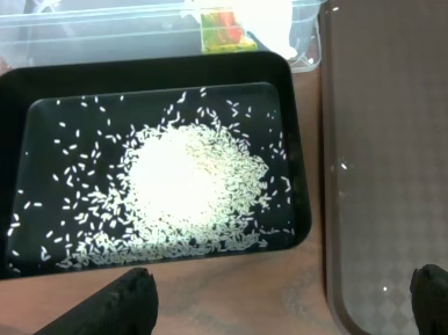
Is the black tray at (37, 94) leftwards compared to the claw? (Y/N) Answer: Y
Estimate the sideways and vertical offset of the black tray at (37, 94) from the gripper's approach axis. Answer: left: 0.236 m, down: 0.035 m
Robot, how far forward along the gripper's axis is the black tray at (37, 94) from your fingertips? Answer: 0.278 m
